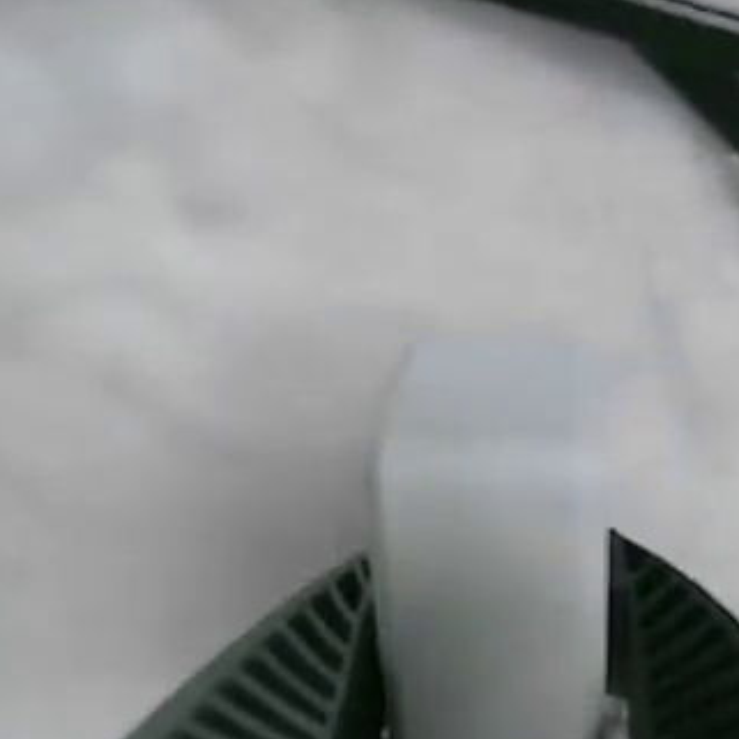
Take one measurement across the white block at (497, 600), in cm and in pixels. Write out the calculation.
Actual size ~ 2.2 cm
Endpoints: (374, 596), (604, 605)
Size in the image = sqrt((604 - 374)**2 + (605 - 596)**2) = 230 px
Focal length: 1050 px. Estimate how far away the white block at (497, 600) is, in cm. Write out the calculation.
Depth = focal length * actual size / size in the image = 1050 * 2.2 / 230 = 10.0 cm
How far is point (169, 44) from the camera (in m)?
0.10
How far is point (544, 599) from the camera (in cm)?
10.1
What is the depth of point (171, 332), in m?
0.11
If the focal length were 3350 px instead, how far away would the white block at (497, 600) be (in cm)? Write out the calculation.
Depth = focal length * actual size / size in the image = 3350 * 2.2 / 230 = 32.0 cm
